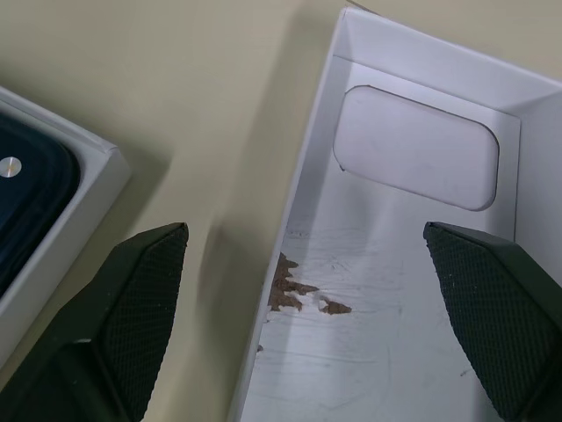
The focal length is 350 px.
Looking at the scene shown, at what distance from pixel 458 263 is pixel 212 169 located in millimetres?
88

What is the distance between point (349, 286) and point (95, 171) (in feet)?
0.31

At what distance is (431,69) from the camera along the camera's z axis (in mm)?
158

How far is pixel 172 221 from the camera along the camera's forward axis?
0.12 meters

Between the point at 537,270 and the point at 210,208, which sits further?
the point at 210,208

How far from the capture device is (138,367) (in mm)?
67

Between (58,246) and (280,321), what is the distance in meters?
0.07

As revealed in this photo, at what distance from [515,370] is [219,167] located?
0.348 ft

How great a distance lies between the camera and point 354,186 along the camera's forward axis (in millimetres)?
142

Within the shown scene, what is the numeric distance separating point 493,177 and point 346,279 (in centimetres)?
9.0

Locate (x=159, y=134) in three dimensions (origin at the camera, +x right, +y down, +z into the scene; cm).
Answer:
(-4.5, -2.9, 13.2)

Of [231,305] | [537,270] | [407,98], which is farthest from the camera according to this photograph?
[407,98]

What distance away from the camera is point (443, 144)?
15.9 cm

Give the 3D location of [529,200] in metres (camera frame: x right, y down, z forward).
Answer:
(0.115, -0.005, 0.155)

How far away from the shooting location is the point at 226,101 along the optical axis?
5.64 inches

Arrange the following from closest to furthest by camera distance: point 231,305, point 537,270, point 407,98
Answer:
point 537,270, point 231,305, point 407,98

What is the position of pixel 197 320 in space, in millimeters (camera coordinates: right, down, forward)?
(-26, 36, 114)

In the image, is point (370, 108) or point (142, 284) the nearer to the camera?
point (142, 284)

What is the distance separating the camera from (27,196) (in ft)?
0.30

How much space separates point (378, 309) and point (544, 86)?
0.422 ft

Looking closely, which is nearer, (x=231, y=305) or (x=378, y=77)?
(x=231, y=305)

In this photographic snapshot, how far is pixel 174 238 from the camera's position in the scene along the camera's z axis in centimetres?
8.8

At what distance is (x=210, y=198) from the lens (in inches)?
5.03
